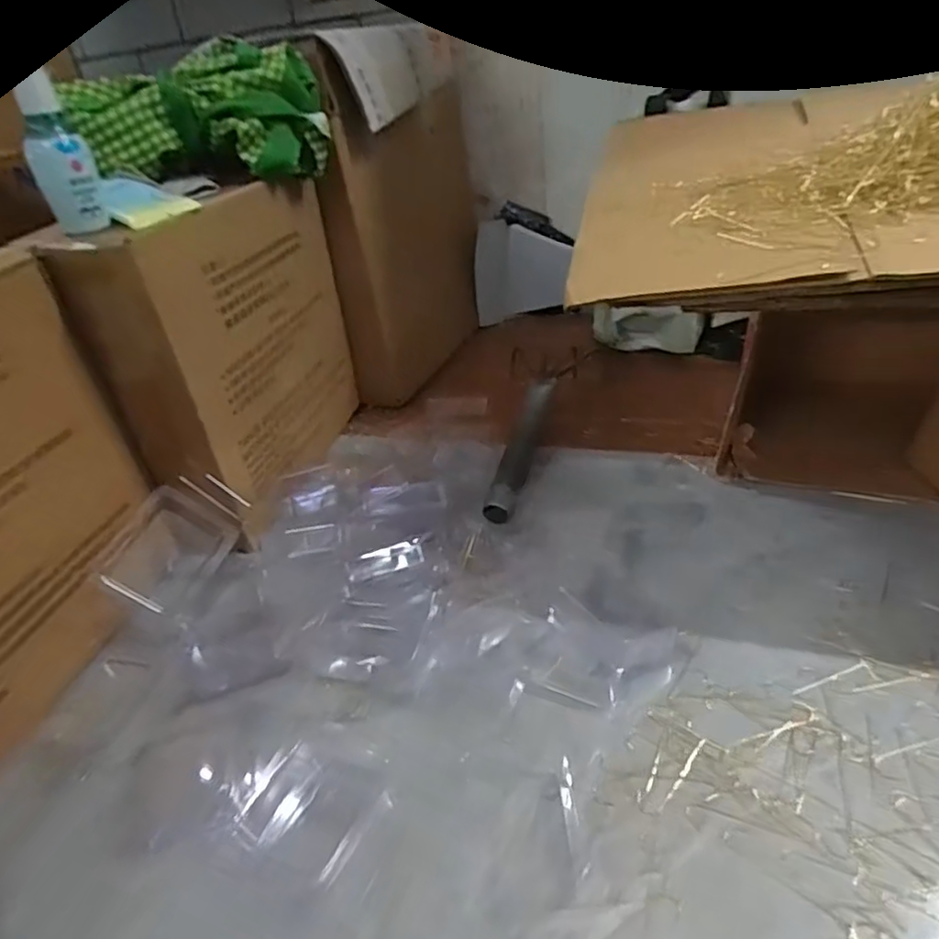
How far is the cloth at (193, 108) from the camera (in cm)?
55.9
